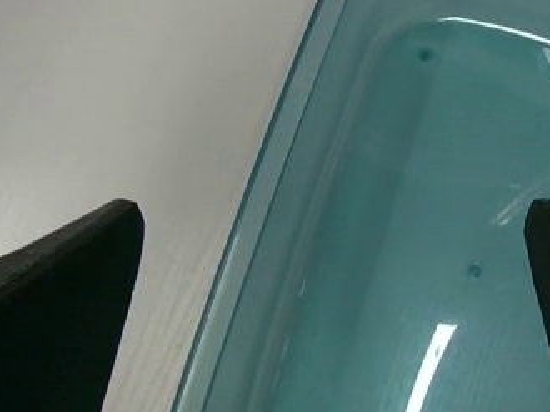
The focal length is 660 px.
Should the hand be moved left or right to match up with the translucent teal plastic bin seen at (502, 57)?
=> right
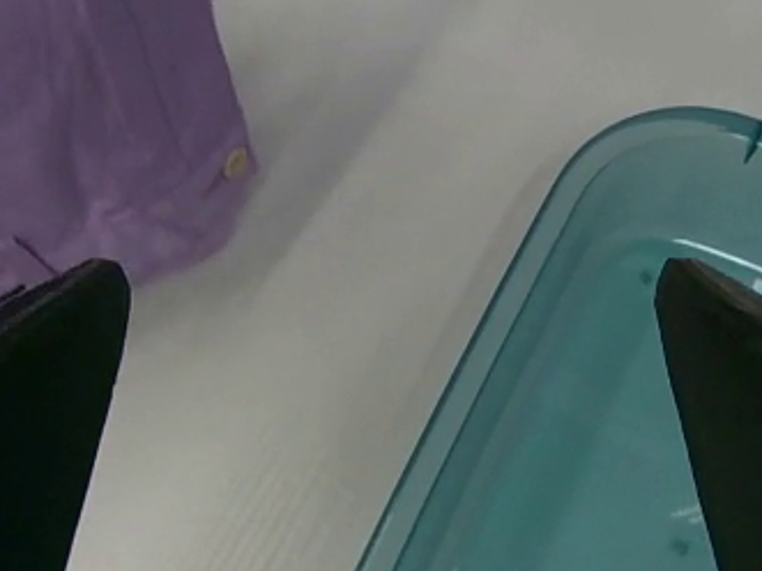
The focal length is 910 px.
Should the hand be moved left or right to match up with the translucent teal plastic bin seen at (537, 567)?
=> right
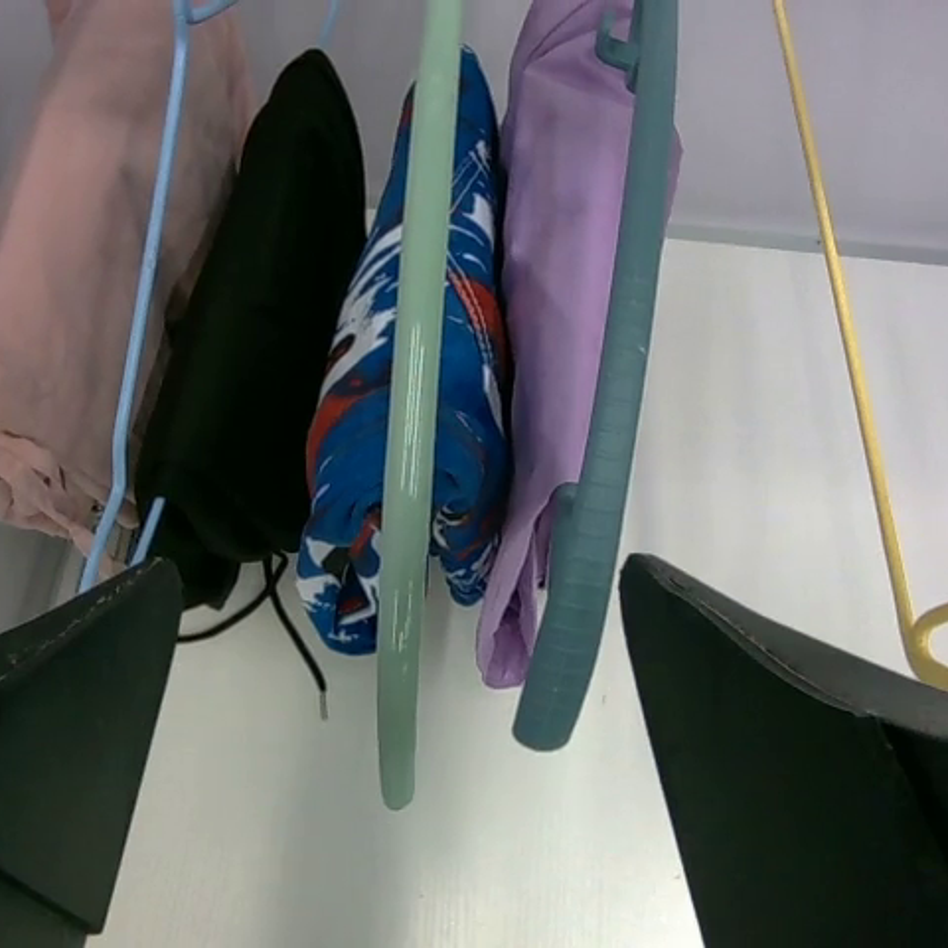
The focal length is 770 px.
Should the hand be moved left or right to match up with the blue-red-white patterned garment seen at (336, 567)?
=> left
